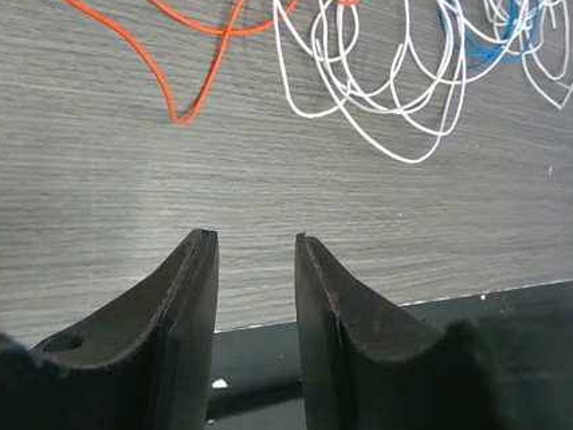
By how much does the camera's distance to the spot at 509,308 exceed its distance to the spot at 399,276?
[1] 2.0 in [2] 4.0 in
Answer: [2]
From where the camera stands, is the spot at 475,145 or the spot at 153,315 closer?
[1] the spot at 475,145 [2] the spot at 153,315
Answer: [2]
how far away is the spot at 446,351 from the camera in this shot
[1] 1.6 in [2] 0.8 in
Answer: [1]
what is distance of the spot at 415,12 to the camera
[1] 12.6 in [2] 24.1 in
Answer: [1]
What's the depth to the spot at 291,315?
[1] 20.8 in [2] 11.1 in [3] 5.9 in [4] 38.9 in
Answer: [2]
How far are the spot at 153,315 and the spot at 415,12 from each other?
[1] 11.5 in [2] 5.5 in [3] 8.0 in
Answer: [1]
